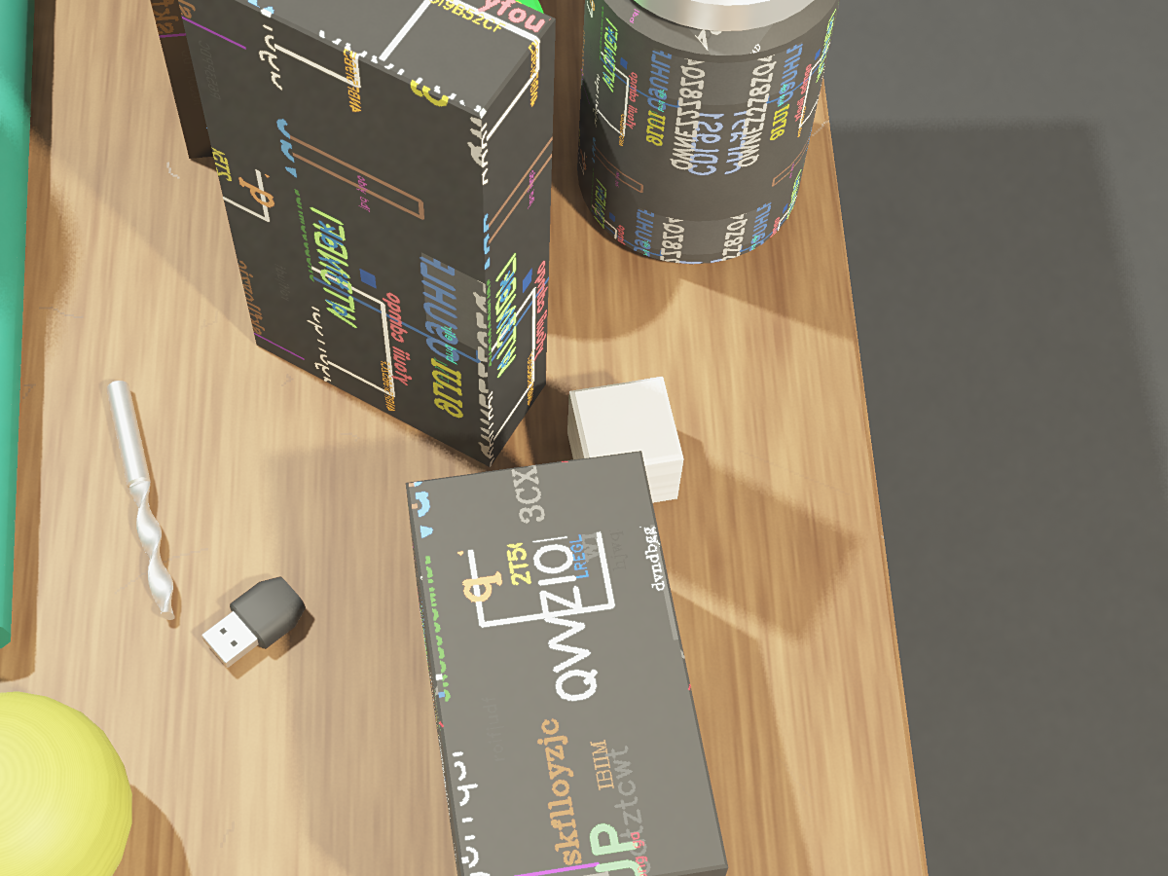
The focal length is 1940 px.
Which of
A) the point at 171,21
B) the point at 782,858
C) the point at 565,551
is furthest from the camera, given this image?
the point at 171,21

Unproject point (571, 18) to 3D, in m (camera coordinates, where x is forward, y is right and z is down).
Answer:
(0.709, -0.004, -0.153)

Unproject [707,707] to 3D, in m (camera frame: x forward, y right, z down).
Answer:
(0.584, 0.037, 0.081)

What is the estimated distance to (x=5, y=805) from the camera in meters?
0.50

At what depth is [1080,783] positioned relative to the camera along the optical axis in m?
1.24

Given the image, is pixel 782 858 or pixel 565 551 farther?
pixel 782 858

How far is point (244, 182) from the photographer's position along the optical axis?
55.1cm

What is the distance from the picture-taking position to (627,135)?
60.5 cm

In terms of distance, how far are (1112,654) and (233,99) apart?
36.20 inches

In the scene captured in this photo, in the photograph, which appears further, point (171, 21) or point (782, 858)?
point (171, 21)

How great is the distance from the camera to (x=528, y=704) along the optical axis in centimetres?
50.2

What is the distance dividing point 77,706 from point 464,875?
159 millimetres

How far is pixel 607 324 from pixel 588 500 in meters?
0.13

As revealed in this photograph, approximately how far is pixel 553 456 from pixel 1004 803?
710 millimetres

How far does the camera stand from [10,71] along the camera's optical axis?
0.66m

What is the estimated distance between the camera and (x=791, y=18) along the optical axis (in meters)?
0.56

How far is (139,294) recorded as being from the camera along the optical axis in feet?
2.12
